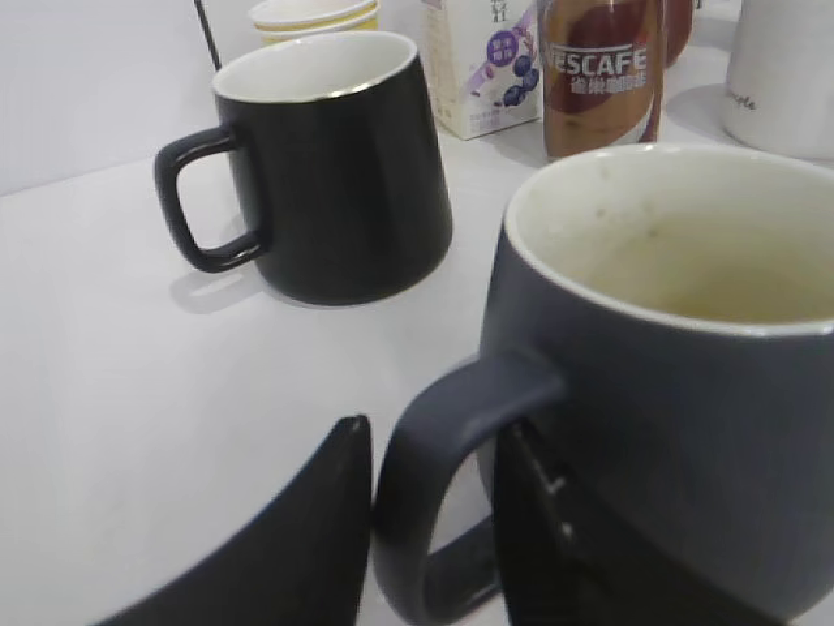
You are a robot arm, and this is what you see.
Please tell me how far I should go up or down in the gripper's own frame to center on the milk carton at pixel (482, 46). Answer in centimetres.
7.1 up
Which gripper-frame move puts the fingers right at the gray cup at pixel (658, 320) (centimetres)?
3.5 to the right, then 3.2 up, then 0.9 back
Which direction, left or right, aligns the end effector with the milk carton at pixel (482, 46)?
right
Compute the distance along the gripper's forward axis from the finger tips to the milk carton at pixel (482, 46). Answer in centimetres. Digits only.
28.3
